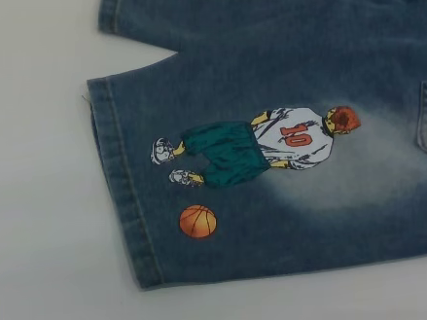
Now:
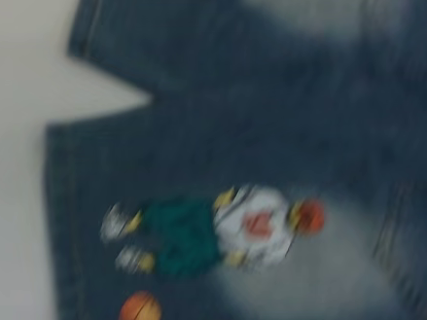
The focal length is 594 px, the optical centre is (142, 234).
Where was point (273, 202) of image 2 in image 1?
[308, 114]
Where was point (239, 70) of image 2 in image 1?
[255, 14]
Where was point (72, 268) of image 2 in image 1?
[129, 190]
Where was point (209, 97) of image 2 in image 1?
[231, 39]
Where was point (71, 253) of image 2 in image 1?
[126, 178]
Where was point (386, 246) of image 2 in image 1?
[425, 135]
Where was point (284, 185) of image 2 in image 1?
[315, 99]
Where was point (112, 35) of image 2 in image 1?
[136, 6]
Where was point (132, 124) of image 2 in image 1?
[165, 71]
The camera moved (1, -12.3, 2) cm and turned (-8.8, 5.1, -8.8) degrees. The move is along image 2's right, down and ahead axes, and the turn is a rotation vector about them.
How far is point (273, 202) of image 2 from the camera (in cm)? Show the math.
Same point in image 1: (308, 114)
Lens distortion: small
Without the rotation = (308, 114) rotated by (8.8, -5.1, 8.8) degrees = (281, 43)
Parallax in y = 43 - 202 = -159 px
Pixels from centre = 43 - 234 = -191 px
Depth = (focal length * move down - pixels from centre * move ahead) / parallax = (594 * (-12.3) - (-191) * 2) / (-159) = (-7306.2 - (-382)) / (-159) = -6924.2 / (-159) = 43.5 cm
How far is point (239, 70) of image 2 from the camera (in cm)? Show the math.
Same point in image 1: (255, 14)
Lens distortion: small
Without the rotation = (255, 14) rotated by (8.8, -5.1, 8.8) degrees = (248, -74)
Parallax in y = -74 - 70 = -144 px
Pixels from centre = -74 - 234 = -308 px
Depth = (focal length * move down - pixels from centre * move ahead) / parallax = (594 * (-12.3) - (-308) * 2) / (-144) = (-7306.2 - (-616)) / (-144) = -6690.2 / (-144) = 46.5 cm
